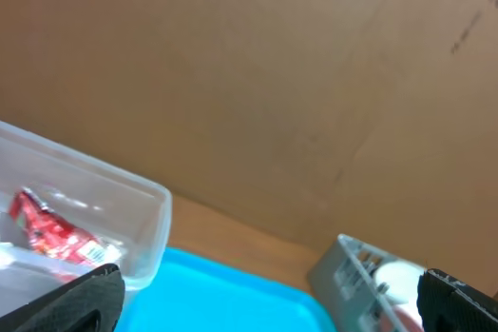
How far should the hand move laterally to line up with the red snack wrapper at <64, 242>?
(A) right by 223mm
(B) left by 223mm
B
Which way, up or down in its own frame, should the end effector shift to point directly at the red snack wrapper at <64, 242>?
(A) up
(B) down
B
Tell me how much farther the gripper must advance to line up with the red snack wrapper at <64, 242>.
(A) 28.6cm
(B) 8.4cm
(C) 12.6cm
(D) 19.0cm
D
